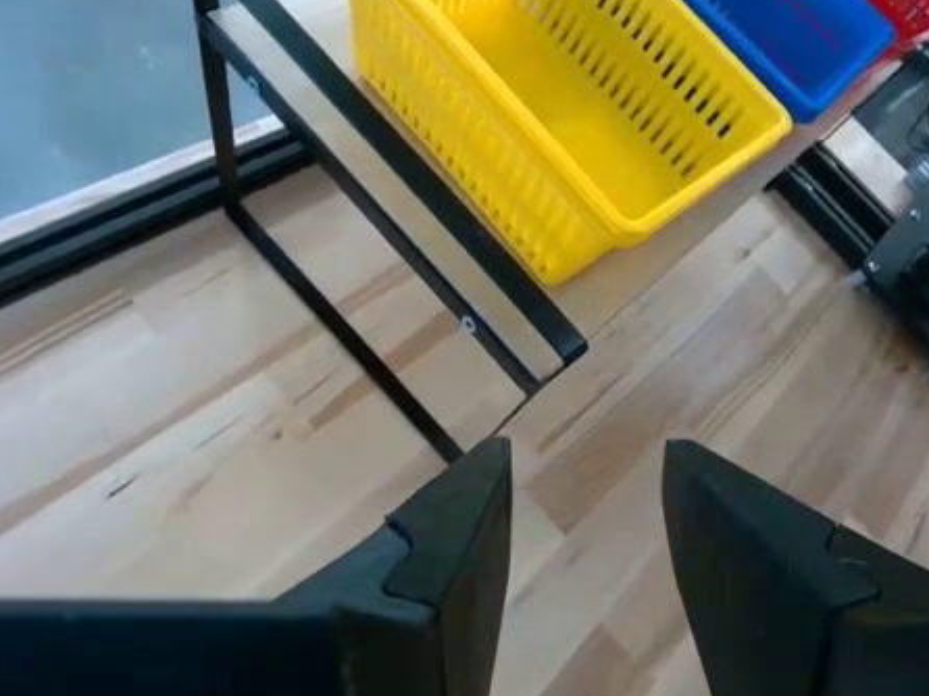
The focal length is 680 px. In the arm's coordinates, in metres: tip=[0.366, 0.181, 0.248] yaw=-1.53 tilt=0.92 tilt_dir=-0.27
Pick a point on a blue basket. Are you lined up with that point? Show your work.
Blue basket: at (794, 21)
Going straight down, the gripper lands at: (361, 644)
Gap right in the image ≈ 0.181 m
Gap up in the image ≈ 0.322 m
Image right, in the arm's axes = (cos(yaw), sin(yaw)) = (cos(-1.53), sin(-1.53)) = (0.041, -0.999)
Image up, in the arm's axes = (-sin(yaw), cos(yaw)) = (0.999, 0.041)
Move = gap right × image right + gap up × image up = 0.181 × (0.041, -0.999) + 0.322 × (0.999, 0.041) = (0.329, -0.168) m
Target = tip + move = (0.366, 0.181) + (0.329, -0.168) = (0.695, 0.013) m
Length of the move = √(0.329² + (-0.168)²) = 0.369 m
Lined up (within 0.02 m)? 0.369 ≥ 0.02, so no
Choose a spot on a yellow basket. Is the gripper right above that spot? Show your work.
Yellow basket: at (571, 94)
Going straight down, the gripper lands at: (361, 644)
Gap right in the image ≈ 0.045 m
Gap up in the image ≈ 0.220 m
Image right, in the arm's axes = (cos(yaw), sin(yaw)) = (cos(-1.53), sin(-1.53)) = (0.041, -0.999)
Image up, in the arm's axes = (-sin(yaw), cos(yaw)) = (0.999, 0.041)
Move = gap right × image right + gap up × image up = 0.045 × (0.041, -0.999) + 0.220 × (0.999, 0.041) = (0.222, -0.036) m
Target = tip + move = (0.366, 0.181) + (0.222, -0.036) = (0.588, 0.145) m
Length of the move = √(0.222² + (-0.036)²) = 0.225 m
Lined up (within 0.02 m)? 0.225 ≥ 0.02, so no
